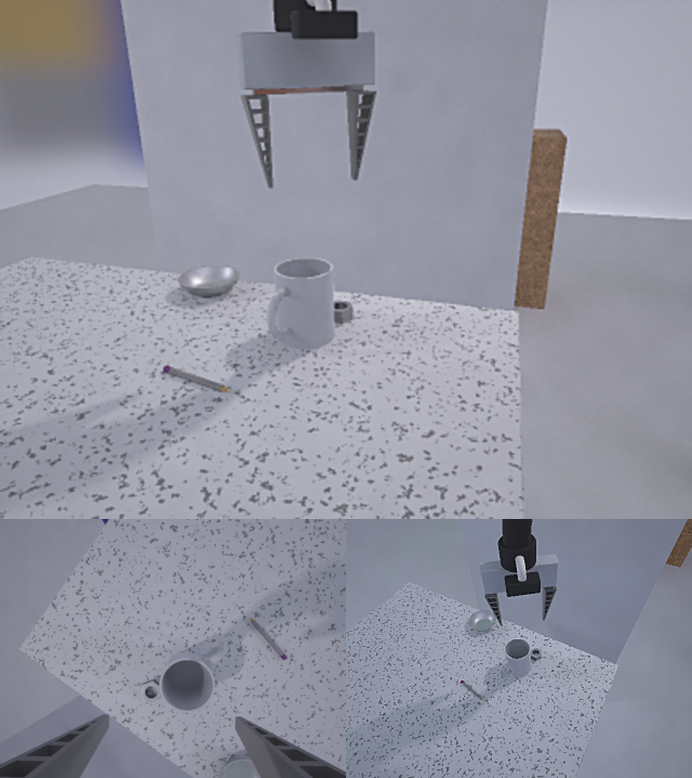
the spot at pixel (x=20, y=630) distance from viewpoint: 128.3 centimetres
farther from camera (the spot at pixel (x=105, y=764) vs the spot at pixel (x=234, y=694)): the spot at pixel (x=105, y=764)
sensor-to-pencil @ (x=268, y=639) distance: 31.7 centimetres
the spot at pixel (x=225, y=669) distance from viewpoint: 32.9 centimetres
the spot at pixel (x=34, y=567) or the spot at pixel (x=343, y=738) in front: the spot at pixel (x=343, y=738)
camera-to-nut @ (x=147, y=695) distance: 32.3 centimetres
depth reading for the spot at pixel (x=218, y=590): 32.1 centimetres
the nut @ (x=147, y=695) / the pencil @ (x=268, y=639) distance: 21.8 centimetres
